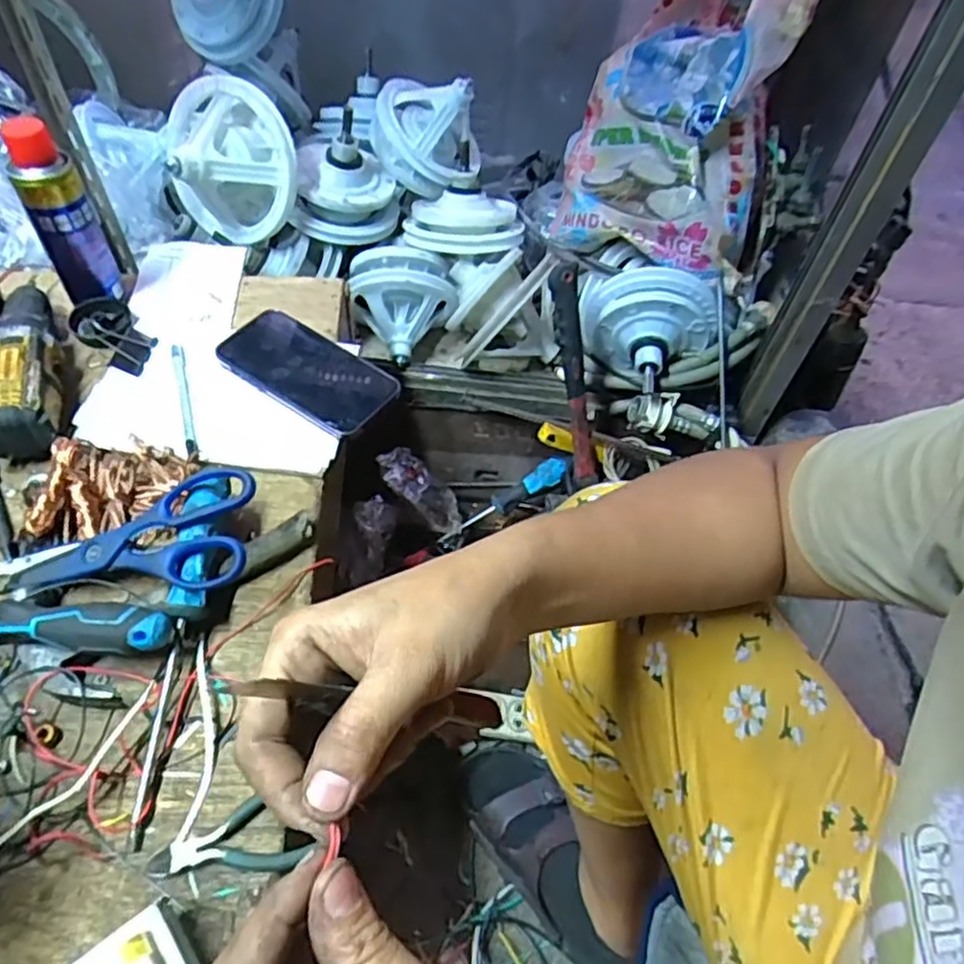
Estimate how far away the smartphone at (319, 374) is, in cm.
62.4
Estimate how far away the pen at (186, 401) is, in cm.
60.7
